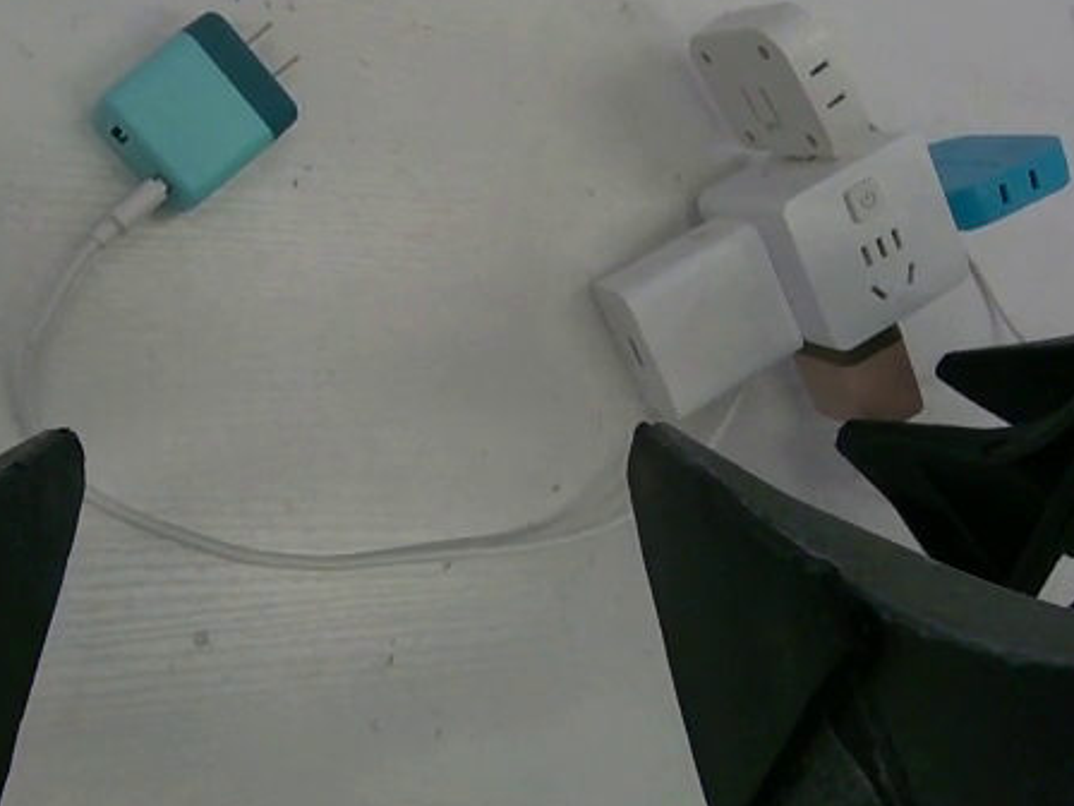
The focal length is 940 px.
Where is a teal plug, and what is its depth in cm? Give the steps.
Position in the image: (204, 106)
Opposite edges: (129, 167), (258, 60)
Size in pixels = √((258 - 129)² + (167 - 60)²) = 168 px
Real size ≈ 4.8 cm
Distance from the camera = focal length · real size / size in pixels = 940 · 4.8 / 168 = 26.9 cm
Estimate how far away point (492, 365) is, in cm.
33.2
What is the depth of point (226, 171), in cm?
26.8
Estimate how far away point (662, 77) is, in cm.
37.6
